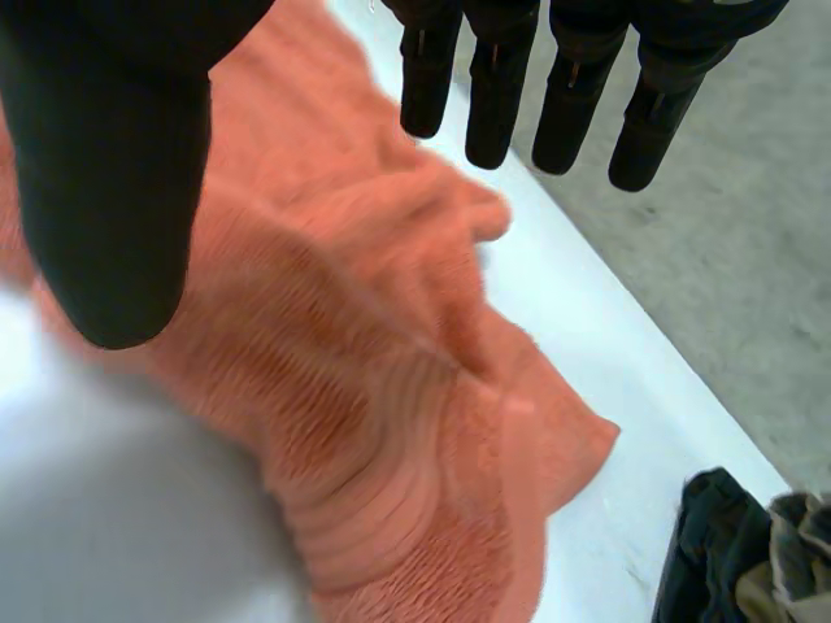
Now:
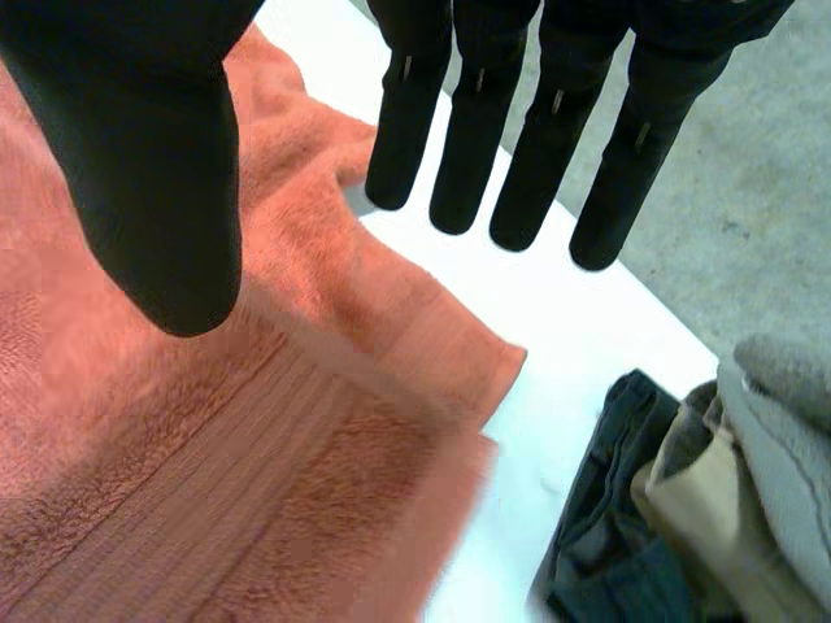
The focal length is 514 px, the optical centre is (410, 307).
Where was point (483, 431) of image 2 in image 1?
[578, 510]
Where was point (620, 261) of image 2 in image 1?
[679, 353]
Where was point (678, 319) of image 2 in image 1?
[734, 421]
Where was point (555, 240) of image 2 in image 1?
[623, 324]
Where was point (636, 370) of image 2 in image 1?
[720, 468]
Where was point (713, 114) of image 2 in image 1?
[792, 225]
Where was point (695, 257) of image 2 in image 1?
[759, 361]
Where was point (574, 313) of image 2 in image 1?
[646, 400]
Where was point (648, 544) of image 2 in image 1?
out of view
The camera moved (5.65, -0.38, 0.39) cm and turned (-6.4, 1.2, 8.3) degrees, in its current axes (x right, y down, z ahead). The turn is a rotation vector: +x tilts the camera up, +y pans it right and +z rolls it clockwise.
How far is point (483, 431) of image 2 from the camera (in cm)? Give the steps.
Same point in image 1: (578, 510)
Lens distortion: small
Without the rotation = (578, 510) rotated by (6.4, -1.2, -8.3) degrees = (583, 421)
Disparity in x = 583 − 483 = 100 px
Pixels from centre = 583 − 410 = 173 px
Depth = (focal length × move right − pixels from centre × move ahead) / disparity = (514 × 5.65 − 173 × 0.39) / 100 = (2904.1 − 67.47) / 100 = 2836.63 / 100 = 28.4 cm
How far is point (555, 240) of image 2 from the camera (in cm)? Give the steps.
Same point in image 1: (623, 324)
Lens distortion: small
Without the rotation = (623, 324) rotated by (6.4, -1.2, -8.3) degrees = (608, 237)
Disparity in x = 608 − 555 = 53 px
Pixels from centre = 608 − 410 = 198 px
Depth = (focal length × move right − pixels from centre × move ahead) / disparity = (514 × 5.65 − 198 × 0.39) / 53 = (2904.1 − 77.22) / 53 = 2826.88 / 53 = 53.3 cm
